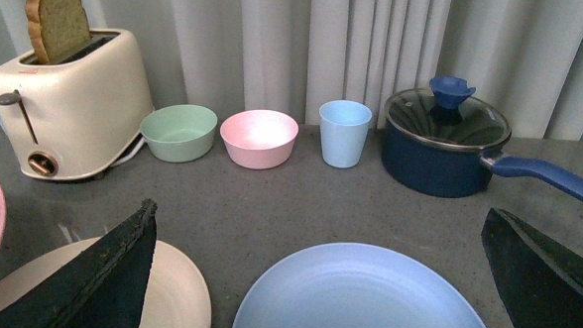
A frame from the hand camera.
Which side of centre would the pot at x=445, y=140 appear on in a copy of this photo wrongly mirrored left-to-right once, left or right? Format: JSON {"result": "left"}
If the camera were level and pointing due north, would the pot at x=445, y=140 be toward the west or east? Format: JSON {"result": "east"}
